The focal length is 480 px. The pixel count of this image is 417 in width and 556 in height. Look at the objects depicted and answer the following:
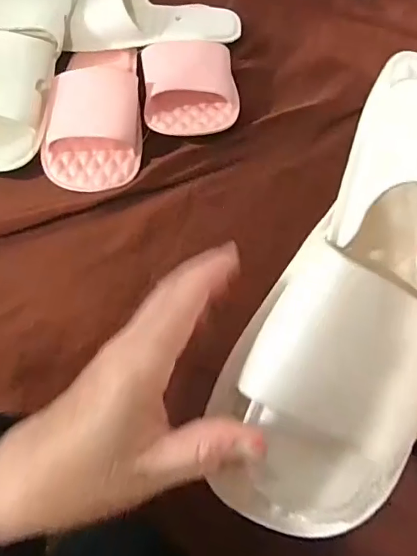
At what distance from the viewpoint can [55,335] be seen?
401 millimetres

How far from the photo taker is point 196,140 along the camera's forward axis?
18.70 inches

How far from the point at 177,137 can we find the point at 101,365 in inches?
11.25

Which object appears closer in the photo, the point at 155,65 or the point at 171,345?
the point at 171,345

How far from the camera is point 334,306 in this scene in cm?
24.0

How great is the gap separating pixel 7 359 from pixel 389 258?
28.8cm

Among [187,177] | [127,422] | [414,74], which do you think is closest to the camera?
[127,422]

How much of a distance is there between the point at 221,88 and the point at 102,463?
37.9cm

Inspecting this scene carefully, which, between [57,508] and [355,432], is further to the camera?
[355,432]

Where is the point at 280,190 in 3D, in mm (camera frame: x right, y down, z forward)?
(70, -88, 469)

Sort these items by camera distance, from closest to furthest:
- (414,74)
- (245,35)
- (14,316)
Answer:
(414,74), (14,316), (245,35)

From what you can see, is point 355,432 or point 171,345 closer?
point 171,345

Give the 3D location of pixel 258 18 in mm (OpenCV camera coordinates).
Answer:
(68, -345, 584)

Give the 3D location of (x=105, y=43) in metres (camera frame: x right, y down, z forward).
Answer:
(-0.120, -0.273, 0.509)

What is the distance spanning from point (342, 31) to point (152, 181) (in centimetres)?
34.2

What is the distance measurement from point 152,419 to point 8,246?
9.93 inches

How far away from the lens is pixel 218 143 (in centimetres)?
47.7

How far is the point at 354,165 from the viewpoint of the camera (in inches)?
10.61

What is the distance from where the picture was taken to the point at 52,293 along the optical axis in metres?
0.41

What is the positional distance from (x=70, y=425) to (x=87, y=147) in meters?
0.31

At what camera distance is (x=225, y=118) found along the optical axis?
1.558 ft

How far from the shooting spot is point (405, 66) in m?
0.28

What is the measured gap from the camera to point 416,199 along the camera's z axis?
0.925ft
